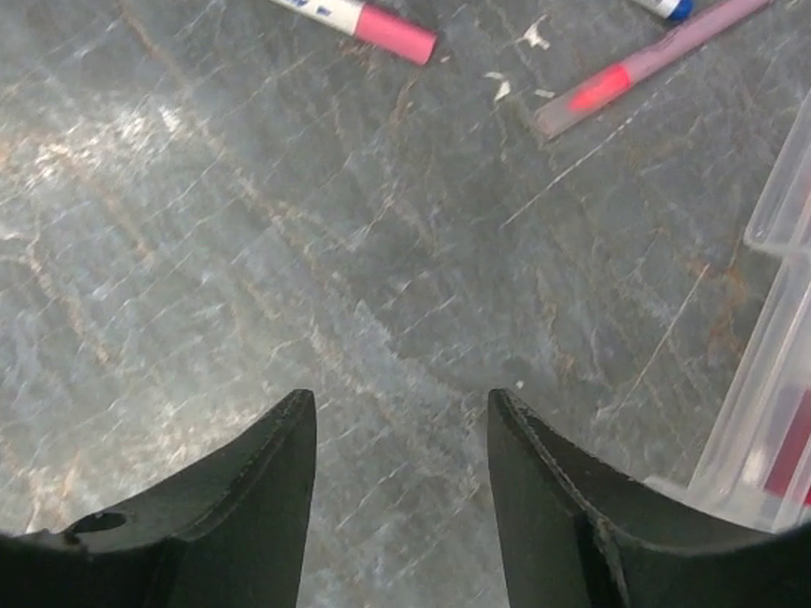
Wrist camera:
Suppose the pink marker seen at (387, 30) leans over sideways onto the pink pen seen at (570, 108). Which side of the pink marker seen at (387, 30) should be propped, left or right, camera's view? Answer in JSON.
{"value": "right"}
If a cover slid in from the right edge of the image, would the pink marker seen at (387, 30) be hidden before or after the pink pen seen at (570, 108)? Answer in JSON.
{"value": "after"}
